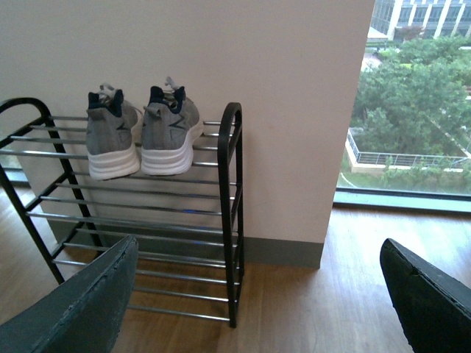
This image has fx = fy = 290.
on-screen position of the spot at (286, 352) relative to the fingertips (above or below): below
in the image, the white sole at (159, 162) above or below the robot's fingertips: above
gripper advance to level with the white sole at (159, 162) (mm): 344
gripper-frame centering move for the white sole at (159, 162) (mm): 131 to the left, 141 down
